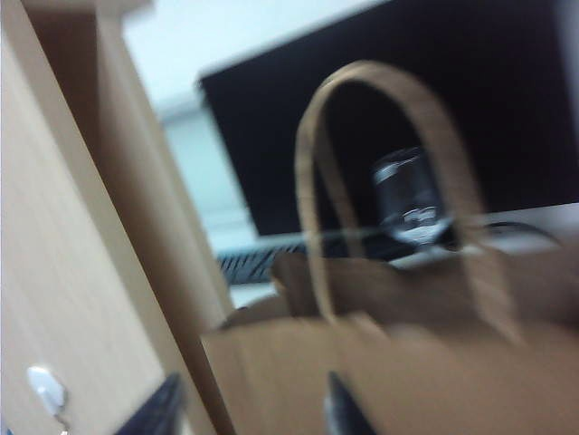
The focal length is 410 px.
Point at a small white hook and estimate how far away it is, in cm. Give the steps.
Location: (44, 388)
Endpoints: (33, 366), (63, 410)
Apparent size = √((63 - 33)² + (410 - 366)²) = 53 px
Real size ≈ 3.6 cm
Distance from the camera = focal length × real size / apparent size = 410 × 3.6 / 53 = 27.8 cm
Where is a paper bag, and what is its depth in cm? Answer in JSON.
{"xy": [406, 371], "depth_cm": 18.7}
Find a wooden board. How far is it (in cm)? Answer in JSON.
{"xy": [54, 255], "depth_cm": 21.4}
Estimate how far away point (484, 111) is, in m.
0.529
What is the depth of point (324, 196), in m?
0.694
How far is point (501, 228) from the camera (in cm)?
68.2
